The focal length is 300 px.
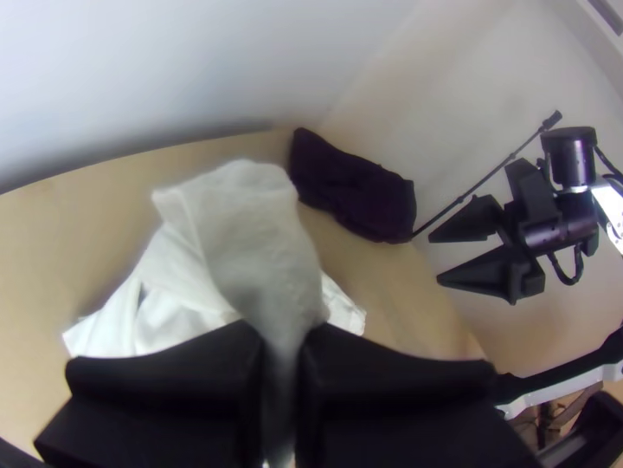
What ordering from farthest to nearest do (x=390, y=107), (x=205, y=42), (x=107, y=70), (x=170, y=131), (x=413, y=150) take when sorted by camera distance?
1. (x=413, y=150)
2. (x=390, y=107)
3. (x=170, y=131)
4. (x=205, y=42)
5. (x=107, y=70)

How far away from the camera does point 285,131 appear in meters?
0.628

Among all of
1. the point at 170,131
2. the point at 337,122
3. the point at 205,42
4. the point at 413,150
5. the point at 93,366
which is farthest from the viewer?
the point at 413,150

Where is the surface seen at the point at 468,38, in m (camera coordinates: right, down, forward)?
(0.855, -1.010, 1.155)

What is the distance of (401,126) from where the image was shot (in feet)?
5.602

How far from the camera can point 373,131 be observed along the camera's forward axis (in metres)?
1.485

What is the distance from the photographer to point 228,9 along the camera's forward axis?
1.205 ft

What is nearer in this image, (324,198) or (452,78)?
(324,198)

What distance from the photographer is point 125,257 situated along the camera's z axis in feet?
0.924

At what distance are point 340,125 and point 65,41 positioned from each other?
1029 millimetres

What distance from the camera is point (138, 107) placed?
0.409m

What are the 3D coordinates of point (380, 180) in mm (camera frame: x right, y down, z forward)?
(139, -106, 584)

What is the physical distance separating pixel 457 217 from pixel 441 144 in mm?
1507

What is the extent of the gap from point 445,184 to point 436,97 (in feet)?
1.712

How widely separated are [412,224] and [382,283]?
0.451ft

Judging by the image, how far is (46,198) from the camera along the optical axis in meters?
0.247

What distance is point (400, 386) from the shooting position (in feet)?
0.127

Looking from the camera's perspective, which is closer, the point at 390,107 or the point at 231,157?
the point at 231,157

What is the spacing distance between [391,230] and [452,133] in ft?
4.377

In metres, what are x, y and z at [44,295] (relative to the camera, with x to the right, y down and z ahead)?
(-0.260, 0.061, 0.201)

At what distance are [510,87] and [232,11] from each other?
1604mm

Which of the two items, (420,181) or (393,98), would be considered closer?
(393,98)

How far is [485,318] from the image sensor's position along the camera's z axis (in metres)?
1.525
